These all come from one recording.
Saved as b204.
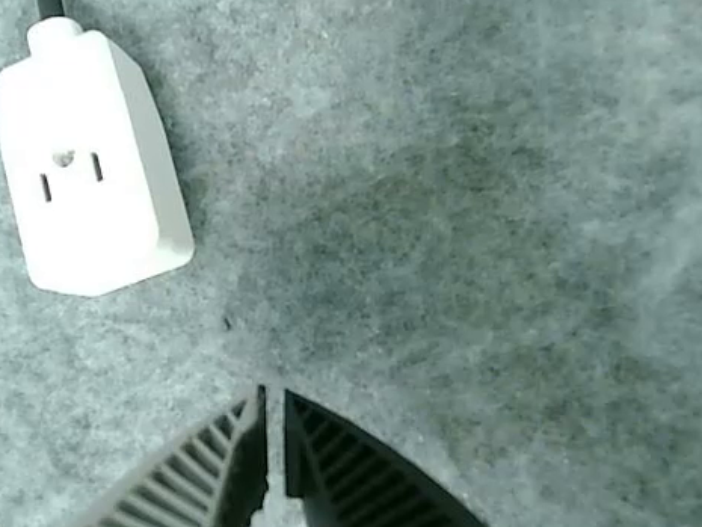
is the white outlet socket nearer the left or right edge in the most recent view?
Left
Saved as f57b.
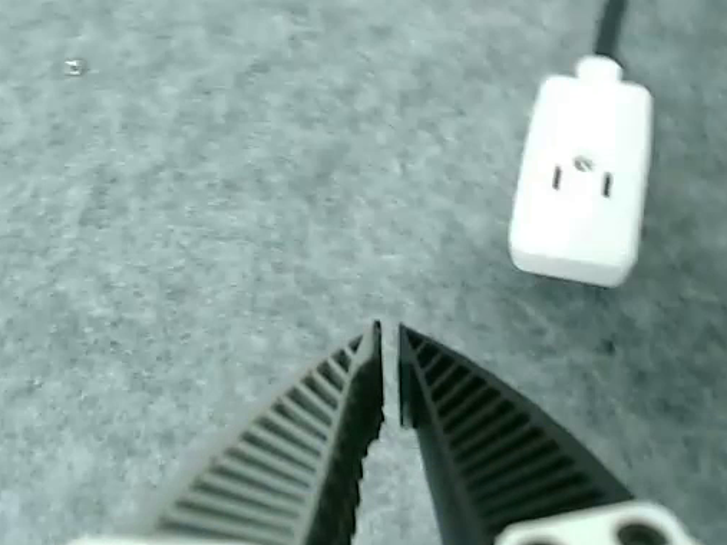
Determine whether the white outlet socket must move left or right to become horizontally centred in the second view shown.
Left
